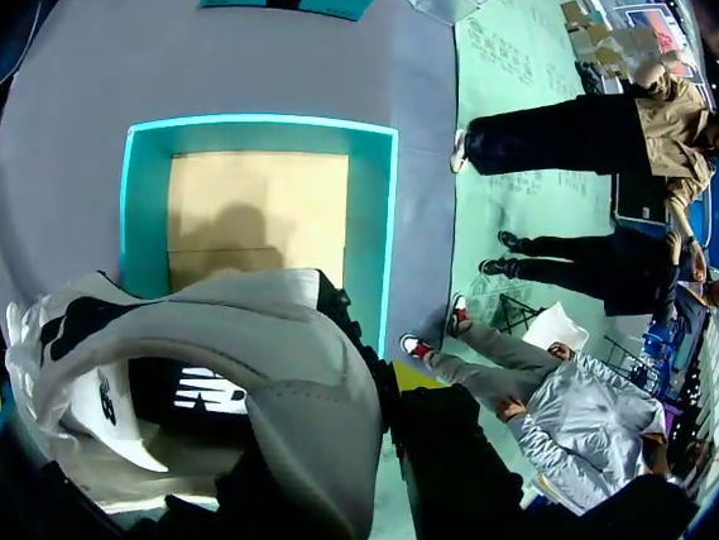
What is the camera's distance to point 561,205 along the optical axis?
195.7 centimetres

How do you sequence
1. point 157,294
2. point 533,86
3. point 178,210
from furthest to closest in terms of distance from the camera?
point 533,86, point 178,210, point 157,294

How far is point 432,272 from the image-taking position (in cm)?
147.8

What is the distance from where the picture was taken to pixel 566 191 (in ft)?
6.51

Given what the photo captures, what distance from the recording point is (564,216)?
2.00 m

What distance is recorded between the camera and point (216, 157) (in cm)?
32.0

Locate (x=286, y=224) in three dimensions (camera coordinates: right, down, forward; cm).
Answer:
(-10.7, -6.6, 37.8)

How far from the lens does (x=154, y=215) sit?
0.884 feet

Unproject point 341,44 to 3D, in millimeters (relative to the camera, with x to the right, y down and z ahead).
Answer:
(-35, -389, 343)

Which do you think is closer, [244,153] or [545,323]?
[244,153]

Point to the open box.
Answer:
(129, 202)

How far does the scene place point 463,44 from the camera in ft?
4.11

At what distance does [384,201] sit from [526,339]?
5.241ft

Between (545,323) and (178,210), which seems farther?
(545,323)

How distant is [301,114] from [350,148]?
10.7 cm

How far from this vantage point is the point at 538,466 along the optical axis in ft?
1.78

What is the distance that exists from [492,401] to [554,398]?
26.5 cm

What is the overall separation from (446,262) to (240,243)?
132.4 cm
